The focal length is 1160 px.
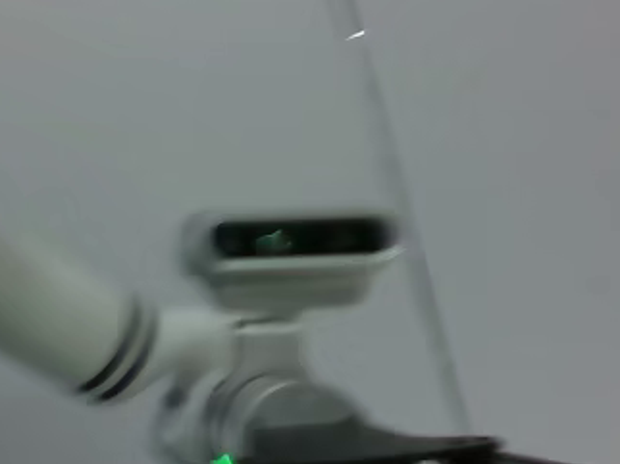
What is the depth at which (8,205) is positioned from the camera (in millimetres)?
855

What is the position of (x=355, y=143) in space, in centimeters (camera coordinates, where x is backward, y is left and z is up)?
(-82.9, -3.2, 6.3)

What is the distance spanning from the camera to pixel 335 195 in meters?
0.835

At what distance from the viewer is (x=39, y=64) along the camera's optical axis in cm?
83.7

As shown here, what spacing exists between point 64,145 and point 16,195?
5.2cm

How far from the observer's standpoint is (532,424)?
85.0cm

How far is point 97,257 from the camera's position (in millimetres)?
858

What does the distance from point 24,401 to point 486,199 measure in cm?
37.9

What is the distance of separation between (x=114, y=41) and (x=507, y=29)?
0.277 meters

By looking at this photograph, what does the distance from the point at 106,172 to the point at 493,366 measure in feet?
1.027

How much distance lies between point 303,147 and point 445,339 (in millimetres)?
172

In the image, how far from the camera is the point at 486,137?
0.827 metres

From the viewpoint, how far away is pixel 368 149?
0.828 meters

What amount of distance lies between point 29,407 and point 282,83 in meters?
0.314

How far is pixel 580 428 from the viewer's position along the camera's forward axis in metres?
0.853

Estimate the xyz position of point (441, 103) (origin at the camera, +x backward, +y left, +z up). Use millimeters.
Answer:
(-824, -92, 90)

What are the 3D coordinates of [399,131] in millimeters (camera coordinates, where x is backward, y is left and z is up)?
(-825, -63, 71)

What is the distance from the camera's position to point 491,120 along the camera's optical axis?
2.711 feet
